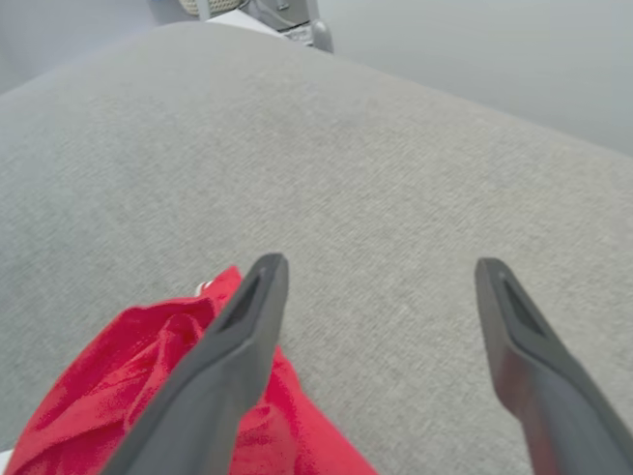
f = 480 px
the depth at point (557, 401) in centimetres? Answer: 6.8 centimetres
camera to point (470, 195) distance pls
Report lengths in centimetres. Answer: 30.1 centimetres
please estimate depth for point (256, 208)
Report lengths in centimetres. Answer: 32.3 centimetres
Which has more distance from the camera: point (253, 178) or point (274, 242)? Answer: point (253, 178)
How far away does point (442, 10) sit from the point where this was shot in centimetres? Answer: 60.5 centimetres
